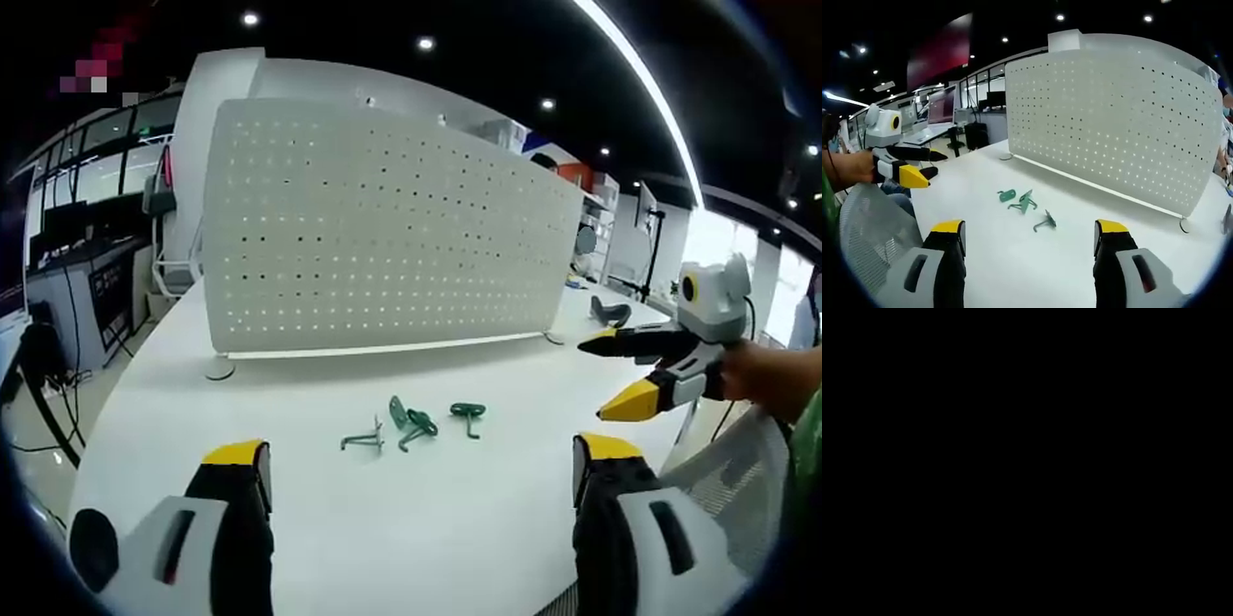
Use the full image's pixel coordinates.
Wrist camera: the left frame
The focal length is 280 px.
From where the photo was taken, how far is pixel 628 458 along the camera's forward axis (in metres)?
0.067

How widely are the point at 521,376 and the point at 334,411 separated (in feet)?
1.008

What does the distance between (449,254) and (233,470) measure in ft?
1.361

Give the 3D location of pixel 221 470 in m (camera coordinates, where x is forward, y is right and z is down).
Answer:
(0.063, -0.064, 0.054)

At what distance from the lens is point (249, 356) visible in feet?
1.203

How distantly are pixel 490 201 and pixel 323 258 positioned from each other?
0.934 ft

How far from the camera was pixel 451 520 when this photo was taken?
185 millimetres

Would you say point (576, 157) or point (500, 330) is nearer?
point (500, 330)

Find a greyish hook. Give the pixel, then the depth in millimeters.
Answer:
[363,441], 267 millimeters

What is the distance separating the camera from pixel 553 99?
237.4 centimetres

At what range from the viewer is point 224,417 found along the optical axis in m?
0.245

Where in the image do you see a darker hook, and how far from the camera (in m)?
[468,415], 0.322 m

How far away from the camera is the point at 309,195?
31.9 centimetres

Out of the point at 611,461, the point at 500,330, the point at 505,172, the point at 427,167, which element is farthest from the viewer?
the point at 500,330

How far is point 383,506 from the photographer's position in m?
0.194

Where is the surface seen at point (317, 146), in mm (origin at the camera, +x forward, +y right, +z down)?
(296, -122, -208)

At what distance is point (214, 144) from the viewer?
0.771 ft

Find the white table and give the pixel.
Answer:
(150,412)

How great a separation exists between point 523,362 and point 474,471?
0.286 m

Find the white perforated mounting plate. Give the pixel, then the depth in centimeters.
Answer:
(372, 230), 37.2 centimeters

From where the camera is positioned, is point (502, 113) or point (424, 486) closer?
point (424, 486)
